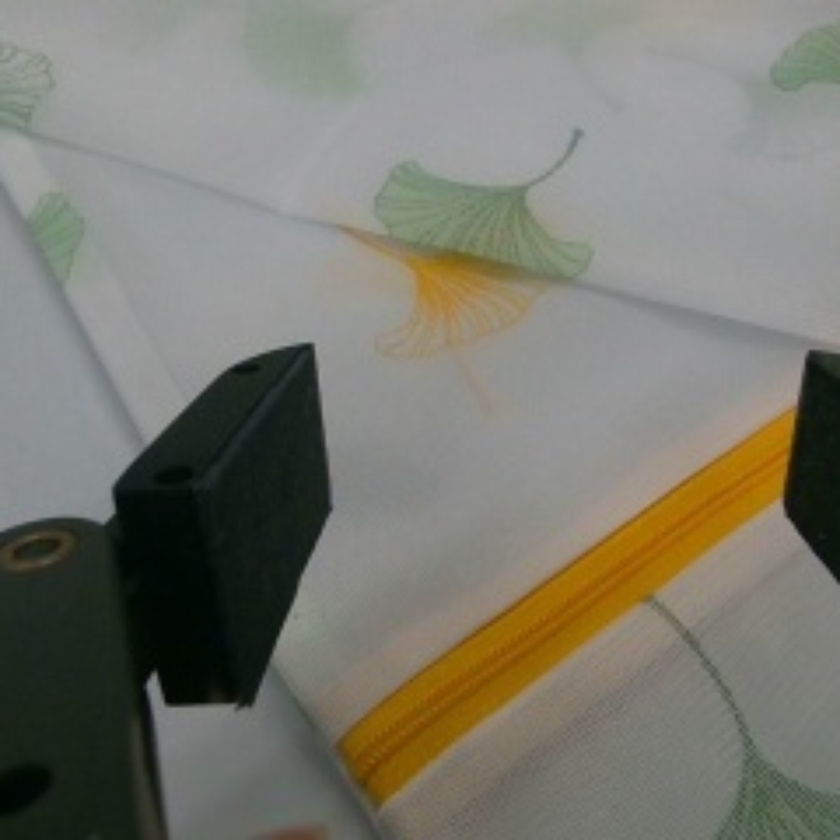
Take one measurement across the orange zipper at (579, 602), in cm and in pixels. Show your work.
Real size ≈ 1.2 cm
Endpoints: (558, 575), (601, 630)
Apparent size = √((601 − 558)² + (630 − 575)²) = 70 px
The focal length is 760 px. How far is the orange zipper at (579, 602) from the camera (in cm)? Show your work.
Distance from the camera = focal length × real size ÷ apparent size = 760 × 1.2 ÷ 70 = 13.0 cm
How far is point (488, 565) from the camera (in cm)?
13.4
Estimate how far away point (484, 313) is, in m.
0.166
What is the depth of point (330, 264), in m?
0.173
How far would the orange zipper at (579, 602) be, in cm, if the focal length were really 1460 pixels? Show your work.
Distance from the camera = focal length × real size ÷ apparent size = 1460 × 1.2 ÷ 70 = 25.0 cm
